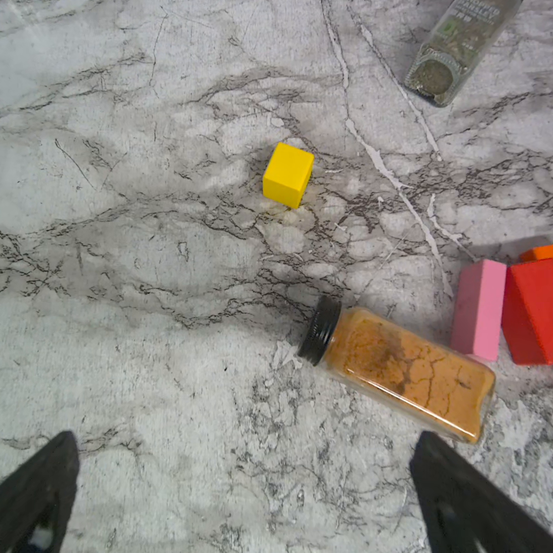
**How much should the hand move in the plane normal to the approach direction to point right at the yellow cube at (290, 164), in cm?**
You'd move 4 cm to the right and 3 cm up.

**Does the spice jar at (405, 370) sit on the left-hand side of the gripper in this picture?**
No

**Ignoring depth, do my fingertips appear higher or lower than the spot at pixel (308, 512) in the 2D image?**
In the 2D image, the fingertips appear higher than the spot at pixel (308, 512).

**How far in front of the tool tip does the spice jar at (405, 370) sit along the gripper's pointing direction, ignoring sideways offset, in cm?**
8 cm in the pointing direction.

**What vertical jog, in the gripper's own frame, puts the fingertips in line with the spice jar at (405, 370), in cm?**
The TCP, moving up or down in the gripper's own frame to center on the spice jar at (405, 370), needs to go 5 cm down.

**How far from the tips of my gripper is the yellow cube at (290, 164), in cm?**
roughly 19 cm

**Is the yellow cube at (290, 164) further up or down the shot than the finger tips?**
The yellow cube at (290, 164) is further up in the shot.

